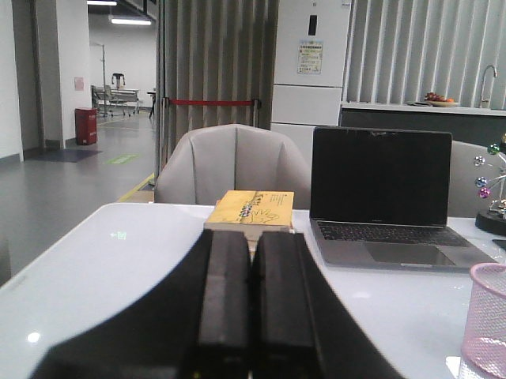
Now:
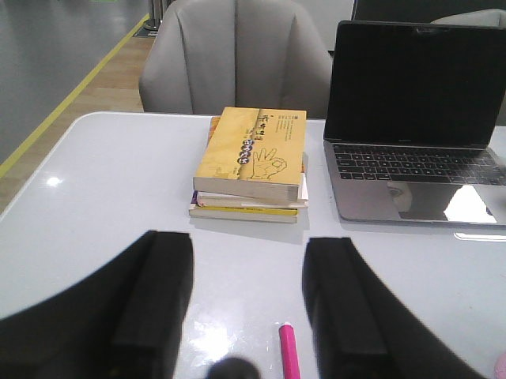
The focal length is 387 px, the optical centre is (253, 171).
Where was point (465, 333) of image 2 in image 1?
[434, 328]
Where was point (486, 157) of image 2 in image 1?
[445, 231]
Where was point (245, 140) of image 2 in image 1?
[245, 205]
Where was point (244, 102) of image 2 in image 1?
hidden
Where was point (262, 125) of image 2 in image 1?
[259, 199]
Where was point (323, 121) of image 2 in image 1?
[308, 210]
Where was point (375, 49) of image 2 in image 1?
[343, 146]
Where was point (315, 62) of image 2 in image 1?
[299, 175]
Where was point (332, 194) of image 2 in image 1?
[318, 250]
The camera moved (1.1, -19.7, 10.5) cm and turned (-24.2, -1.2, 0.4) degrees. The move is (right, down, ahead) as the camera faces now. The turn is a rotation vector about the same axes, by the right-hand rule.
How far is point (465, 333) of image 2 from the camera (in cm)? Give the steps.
Match in image 1: (434, 328)
Lens distortion: small
With the camera's turn undone = (434, 328) rotated by (24.2, 1.2, -0.4) degrees = (431, 156)
Parallax in y = 156 − 333 = -177 px
Pixels from centre = 156 − 171 = -15 px
Depth = (focal length × move down − pixels from centre × move ahead) / parallax = (387 × (-19.7) − (-15) × 10.5) / (-177) = (-7623.9 − (-157.5)) / (-177) = -7466.4 / (-177) = 42.2 cm
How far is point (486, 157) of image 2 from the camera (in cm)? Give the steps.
Match in image 1: (445, 231)
Lens distortion: small
With the camera's turn undone = (445, 231) rotated by (24.2, 1.2, -0.4) degrees = (460, 63)
Parallax in y = 63 − 157 = -94 px
Pixels from centre = 63 − 171 = -108 px
Depth = (focal length × move down − pixels from centre × move ahead) / parallax = (387 × (-19.7) − (-108) × 10.5) / (-94) = (-7623.9 − (-1134)) / (-94) = -6489.9 / (-94) = 69.0 cm
